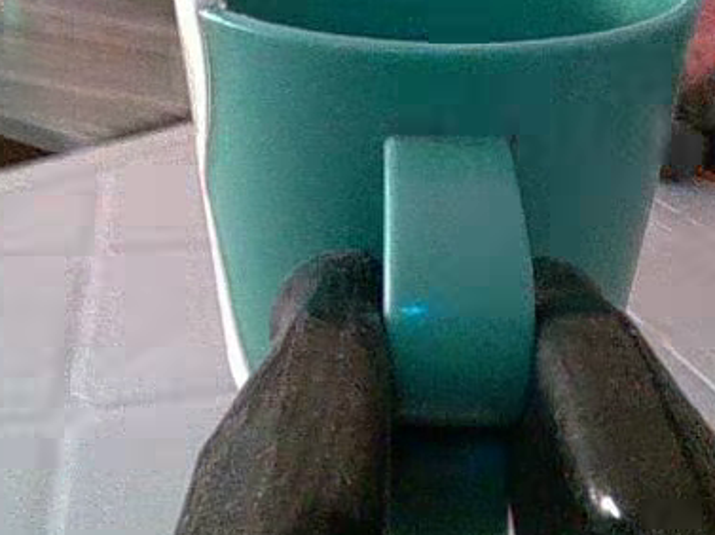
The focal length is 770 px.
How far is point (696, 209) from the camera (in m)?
0.460
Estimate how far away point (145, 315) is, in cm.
26.2
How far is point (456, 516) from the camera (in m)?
0.082
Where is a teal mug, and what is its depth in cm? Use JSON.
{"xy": [446, 103], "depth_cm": 9.1}
